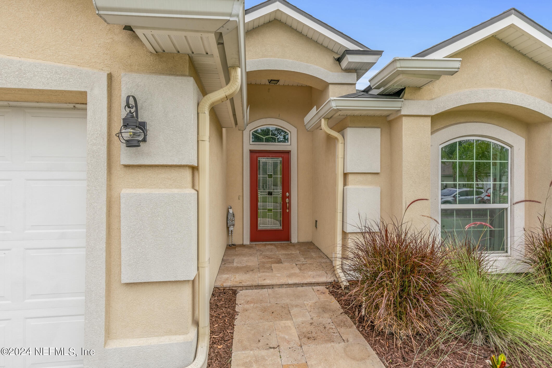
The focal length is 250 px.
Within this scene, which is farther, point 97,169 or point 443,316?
point 443,316

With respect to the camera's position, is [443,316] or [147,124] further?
[443,316]

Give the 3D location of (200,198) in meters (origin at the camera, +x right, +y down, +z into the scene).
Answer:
(-0.72, 0.14, 2.36)

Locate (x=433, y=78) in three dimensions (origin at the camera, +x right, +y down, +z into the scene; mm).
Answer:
(2230, -1487, 3520)

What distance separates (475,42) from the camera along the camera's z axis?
3873 millimetres

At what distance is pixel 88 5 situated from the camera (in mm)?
2043

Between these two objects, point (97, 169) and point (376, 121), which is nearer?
point (97, 169)

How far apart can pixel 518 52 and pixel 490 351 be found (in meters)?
4.63

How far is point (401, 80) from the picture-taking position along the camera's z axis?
358 cm

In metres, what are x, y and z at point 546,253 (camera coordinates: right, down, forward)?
(3.88, 1.00, 3.55)

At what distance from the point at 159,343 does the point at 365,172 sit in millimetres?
3563

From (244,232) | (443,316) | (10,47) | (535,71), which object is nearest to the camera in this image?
(10,47)

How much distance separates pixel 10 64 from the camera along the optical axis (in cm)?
194

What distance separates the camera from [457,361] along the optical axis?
2.32 m

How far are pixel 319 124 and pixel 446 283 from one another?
3190mm

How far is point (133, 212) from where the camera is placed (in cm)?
207

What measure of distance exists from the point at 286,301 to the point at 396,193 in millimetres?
2417

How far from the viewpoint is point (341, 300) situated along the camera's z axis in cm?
344

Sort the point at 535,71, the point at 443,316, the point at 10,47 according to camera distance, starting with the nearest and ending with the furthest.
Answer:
the point at 10,47 → the point at 443,316 → the point at 535,71

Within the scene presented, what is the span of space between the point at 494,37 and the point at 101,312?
21.0 ft

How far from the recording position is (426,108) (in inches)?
153

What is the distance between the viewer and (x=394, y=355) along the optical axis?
2.44 meters

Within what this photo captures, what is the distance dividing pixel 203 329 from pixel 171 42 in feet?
8.30
